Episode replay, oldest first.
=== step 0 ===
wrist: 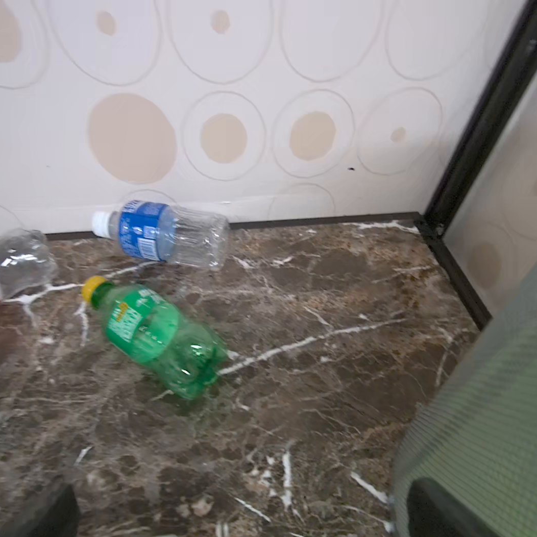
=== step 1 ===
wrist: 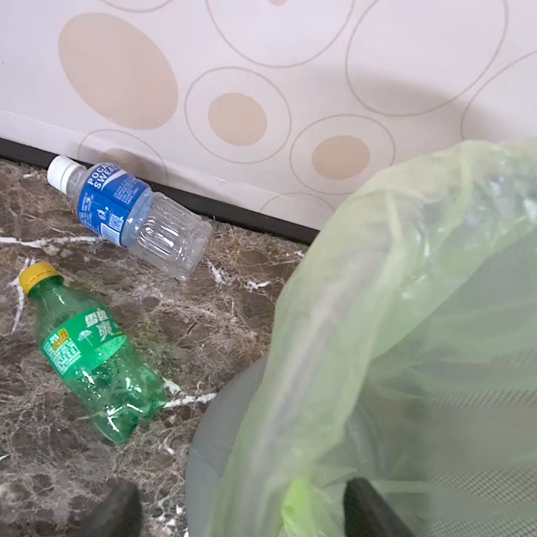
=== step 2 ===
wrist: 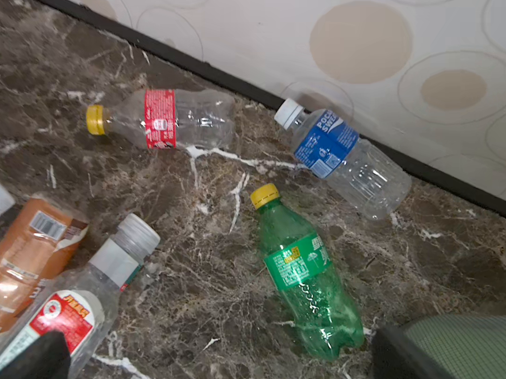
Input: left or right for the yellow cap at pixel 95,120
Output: left
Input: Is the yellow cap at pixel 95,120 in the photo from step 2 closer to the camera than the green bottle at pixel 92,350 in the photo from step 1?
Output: Nope.
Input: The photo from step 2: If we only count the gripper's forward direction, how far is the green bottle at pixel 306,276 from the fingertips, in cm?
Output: 15.2
